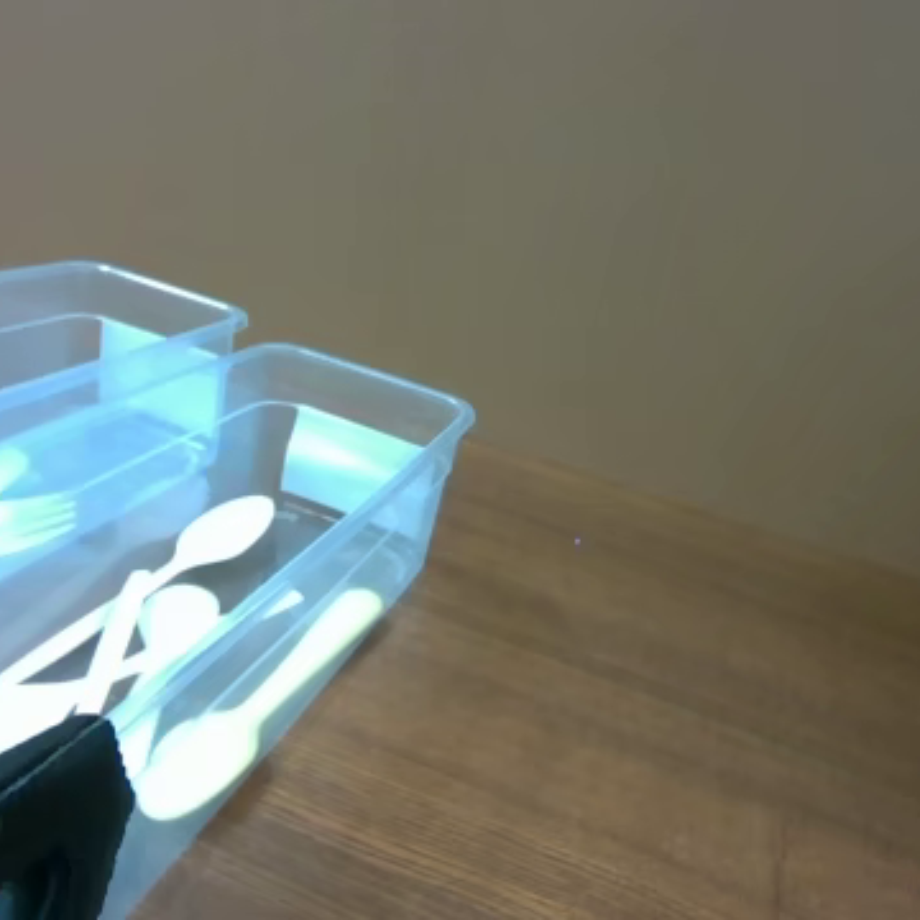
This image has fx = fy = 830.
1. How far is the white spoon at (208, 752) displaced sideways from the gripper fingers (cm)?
10.6 centimetres left.
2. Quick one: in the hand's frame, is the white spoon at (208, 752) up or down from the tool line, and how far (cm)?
Move 13.0 centimetres down.
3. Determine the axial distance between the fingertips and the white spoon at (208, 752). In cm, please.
Estimated 13.4 centimetres.
